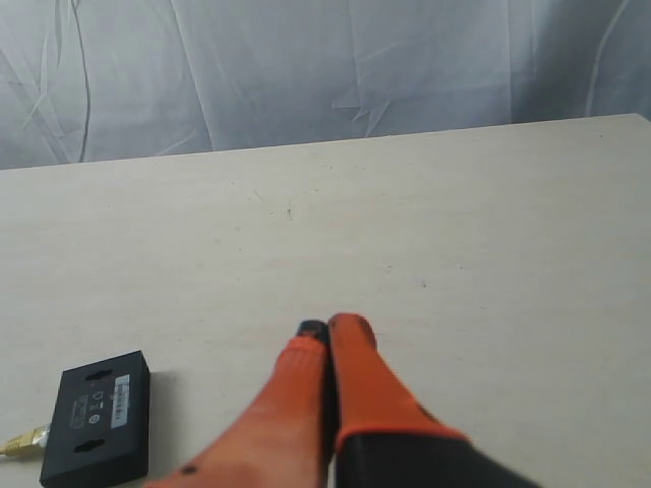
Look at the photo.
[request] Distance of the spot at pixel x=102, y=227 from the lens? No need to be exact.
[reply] Estimated at 569 mm.
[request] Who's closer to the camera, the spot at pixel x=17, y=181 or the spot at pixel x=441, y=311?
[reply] The nearer one is the spot at pixel x=441, y=311.
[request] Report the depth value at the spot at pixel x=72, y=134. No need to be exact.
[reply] It's about 877 mm away.
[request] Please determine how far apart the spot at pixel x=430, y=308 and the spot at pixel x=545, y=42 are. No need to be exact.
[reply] About 499 mm apart.
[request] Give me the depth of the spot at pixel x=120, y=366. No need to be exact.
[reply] Estimated at 339 mm.
